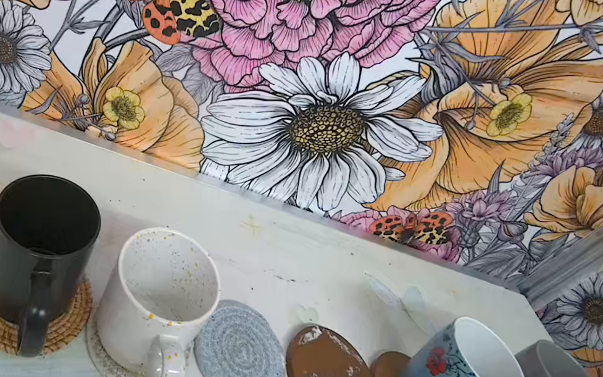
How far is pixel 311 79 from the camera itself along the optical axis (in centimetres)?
57.3

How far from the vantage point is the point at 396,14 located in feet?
1.793

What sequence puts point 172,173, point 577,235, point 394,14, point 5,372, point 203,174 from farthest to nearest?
point 577,235
point 203,174
point 172,173
point 394,14
point 5,372

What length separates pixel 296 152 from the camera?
642 millimetres

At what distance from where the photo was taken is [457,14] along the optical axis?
564mm

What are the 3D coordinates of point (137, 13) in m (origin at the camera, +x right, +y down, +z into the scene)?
(-0.198, -0.197, 0.470)

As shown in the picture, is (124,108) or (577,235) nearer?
(124,108)

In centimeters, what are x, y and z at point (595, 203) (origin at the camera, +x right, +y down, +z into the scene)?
(47.2, 2.4, 83.4)

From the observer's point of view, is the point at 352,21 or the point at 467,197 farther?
the point at 467,197

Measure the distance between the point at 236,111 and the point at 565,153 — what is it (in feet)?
1.666

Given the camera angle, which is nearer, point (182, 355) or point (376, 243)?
point (182, 355)

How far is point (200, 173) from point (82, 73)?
22.0 centimetres

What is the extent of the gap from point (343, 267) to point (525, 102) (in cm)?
32.8

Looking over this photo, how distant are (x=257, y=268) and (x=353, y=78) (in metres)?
0.267

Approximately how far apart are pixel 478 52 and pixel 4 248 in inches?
23.03

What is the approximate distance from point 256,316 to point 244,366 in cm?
6.3

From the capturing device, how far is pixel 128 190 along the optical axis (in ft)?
1.632

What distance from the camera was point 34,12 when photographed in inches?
17.37

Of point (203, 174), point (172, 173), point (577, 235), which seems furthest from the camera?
point (577, 235)

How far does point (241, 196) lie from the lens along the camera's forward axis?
0.622 metres

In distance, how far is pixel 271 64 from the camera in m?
0.547

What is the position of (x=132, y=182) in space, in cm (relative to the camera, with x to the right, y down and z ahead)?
(-22.4, -0.8, 51.2)

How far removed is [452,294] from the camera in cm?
76.2
